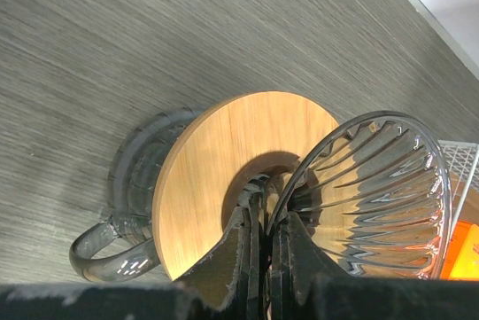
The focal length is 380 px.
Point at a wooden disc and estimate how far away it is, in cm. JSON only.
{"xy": [252, 136], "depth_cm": 17.7}
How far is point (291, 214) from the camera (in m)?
0.132
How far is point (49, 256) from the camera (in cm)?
23.8
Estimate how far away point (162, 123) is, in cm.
26.3
